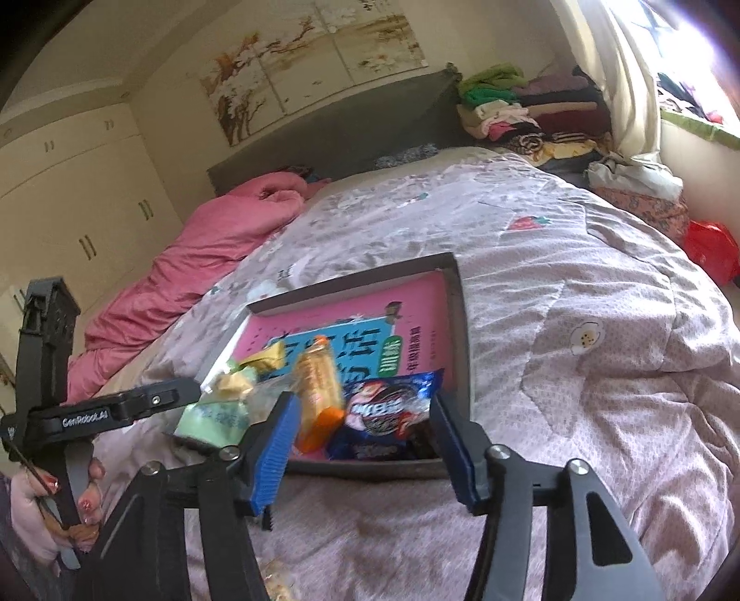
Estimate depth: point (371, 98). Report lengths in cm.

154.7 centimetres

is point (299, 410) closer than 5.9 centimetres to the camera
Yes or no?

no

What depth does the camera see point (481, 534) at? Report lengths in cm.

11.1 centimetres

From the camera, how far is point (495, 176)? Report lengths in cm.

65.0 centimetres

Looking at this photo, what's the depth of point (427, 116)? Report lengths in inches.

60.0 inches

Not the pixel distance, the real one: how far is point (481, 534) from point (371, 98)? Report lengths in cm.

222.8 centimetres

